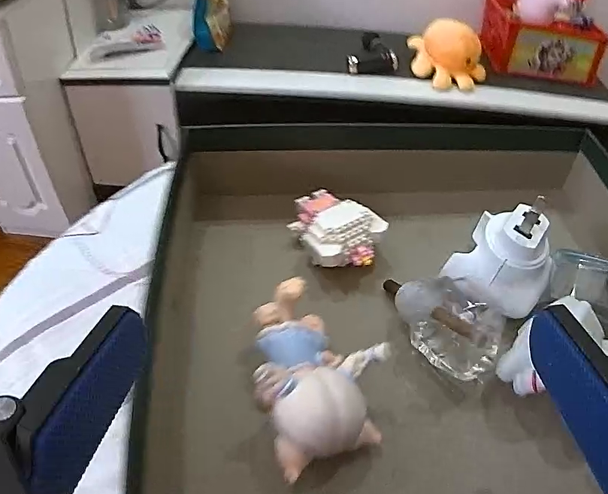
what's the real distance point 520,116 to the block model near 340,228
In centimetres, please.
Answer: around 93.4 centimetres
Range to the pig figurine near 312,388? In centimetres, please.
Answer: around 18.0 centimetres
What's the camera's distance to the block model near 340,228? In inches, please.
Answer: around 10.0 inches
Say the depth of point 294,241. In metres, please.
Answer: around 0.283 metres
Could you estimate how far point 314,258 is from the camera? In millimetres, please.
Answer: around 260 millimetres
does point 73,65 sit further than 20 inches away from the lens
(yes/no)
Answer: yes
